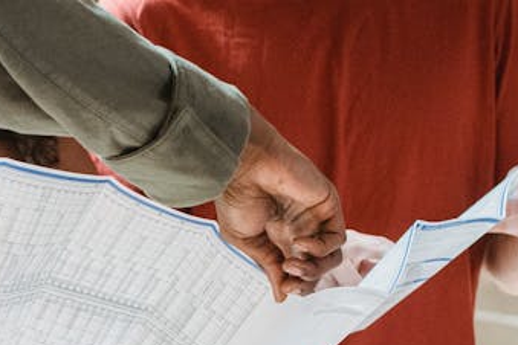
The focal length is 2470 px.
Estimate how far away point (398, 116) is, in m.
3.288
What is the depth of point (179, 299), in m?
2.905
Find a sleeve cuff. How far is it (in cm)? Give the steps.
Location: (190, 141)
Opposite edges: (155, 199), (225, 84)
Size in pixels = √((225 − 155)² + (199 − 84)²) = 135 px
Physical size ≈ 12.6 cm
Depth = focal length × physical size / size in pixels = 2470 × 12.6 / 135 = 230.5 cm
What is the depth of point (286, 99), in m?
3.292
